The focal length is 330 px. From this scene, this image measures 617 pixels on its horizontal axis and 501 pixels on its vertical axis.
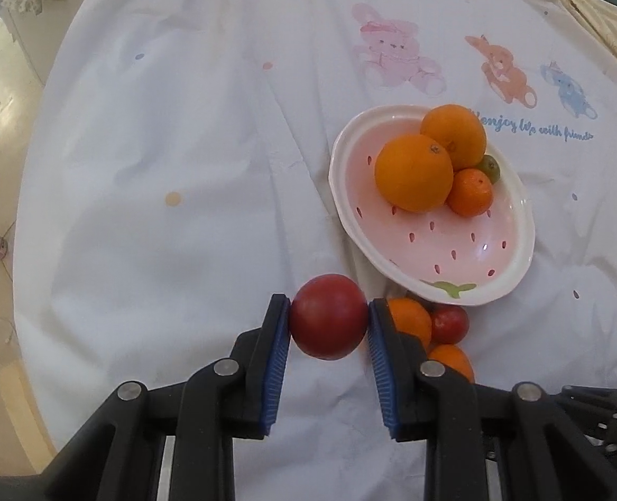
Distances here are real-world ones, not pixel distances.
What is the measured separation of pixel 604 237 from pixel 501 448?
38.9 cm

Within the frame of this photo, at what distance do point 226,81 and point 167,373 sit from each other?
0.765ft

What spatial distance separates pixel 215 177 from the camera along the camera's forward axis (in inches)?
8.53

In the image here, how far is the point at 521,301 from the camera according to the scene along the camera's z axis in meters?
0.233

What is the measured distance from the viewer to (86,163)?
7.95 inches

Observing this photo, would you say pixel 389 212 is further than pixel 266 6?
No

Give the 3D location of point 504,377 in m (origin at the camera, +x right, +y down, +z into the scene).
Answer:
(0.153, 0.104, 0.210)

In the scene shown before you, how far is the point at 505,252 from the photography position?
0.249 meters

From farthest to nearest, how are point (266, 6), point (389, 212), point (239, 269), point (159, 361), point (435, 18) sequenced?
point (435, 18) → point (266, 6) → point (389, 212) → point (239, 269) → point (159, 361)

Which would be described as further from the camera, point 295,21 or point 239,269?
point 295,21

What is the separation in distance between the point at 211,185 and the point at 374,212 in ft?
0.412

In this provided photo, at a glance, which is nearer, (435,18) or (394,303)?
(394,303)

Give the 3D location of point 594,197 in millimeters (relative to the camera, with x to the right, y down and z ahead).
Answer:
(363, -60, 293)

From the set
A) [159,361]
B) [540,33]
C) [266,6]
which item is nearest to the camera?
[159,361]

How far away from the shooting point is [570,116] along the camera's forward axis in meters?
0.338

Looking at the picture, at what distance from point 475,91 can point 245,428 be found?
0.401 meters

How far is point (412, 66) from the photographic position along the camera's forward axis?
31.9 centimetres

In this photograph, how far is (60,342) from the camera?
16.9 cm

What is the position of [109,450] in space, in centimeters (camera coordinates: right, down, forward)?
(-4.5, 4.5, 5.2)

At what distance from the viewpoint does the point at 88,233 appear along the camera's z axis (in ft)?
0.611

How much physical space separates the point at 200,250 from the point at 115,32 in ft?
0.868

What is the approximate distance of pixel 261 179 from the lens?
0.754 feet

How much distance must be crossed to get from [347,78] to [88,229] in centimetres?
27.0
